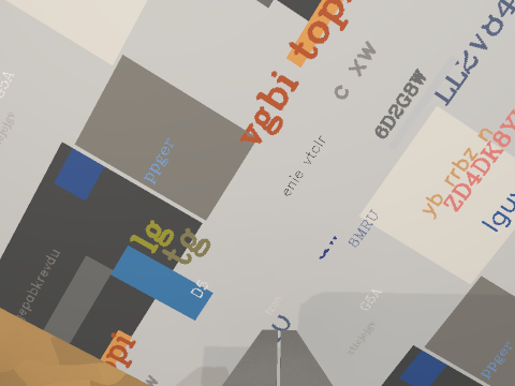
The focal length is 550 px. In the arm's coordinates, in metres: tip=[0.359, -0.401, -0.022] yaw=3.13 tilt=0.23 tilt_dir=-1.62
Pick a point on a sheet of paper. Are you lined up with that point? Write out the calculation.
Sheet of paper: at (294, 182)
Spot straight below the gripper: (279, 299)
Error right in the image ≈ 0.004 m
Error up in the image ≈ 0.038 m
Image right, in the arm's axes = (cos(yaw), sin(yaw)) = (cos(3.13), sin(3.13)) = (-1.000, 0.012)
Image up, in the arm's axes = (-sin(yaw), cos(yaw)) = (-0.012, -1.000)
Move = error right · image right + error up · image up = 0.004 · (-1.000, 0.012) + 0.038 · (-0.012, -1.000) = (-0.004, -0.038) m
New position = tip + move = (0.359, -0.401) + (-0.004, -0.038) = (0.355, -0.439) m
Distance to move = √((-0.004)² + (-0.038)²) = 0.038 m
Lined up (within 0.02 m)? 0.038 ≥ 0.02, so no
